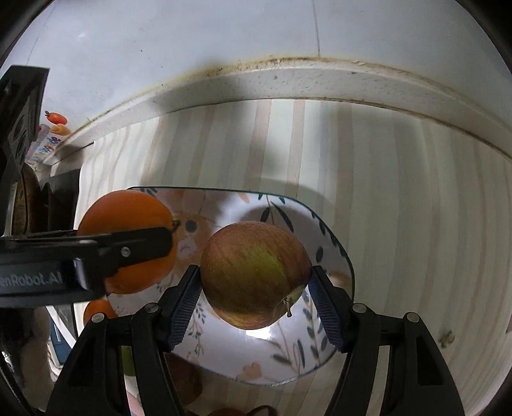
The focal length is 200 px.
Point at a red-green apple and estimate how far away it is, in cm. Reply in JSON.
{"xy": [253, 272], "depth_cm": 9.0}
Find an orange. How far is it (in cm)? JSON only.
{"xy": [128, 211], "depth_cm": 13.0}
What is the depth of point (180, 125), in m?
0.213
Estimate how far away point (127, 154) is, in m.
0.239
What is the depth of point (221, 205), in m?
0.157
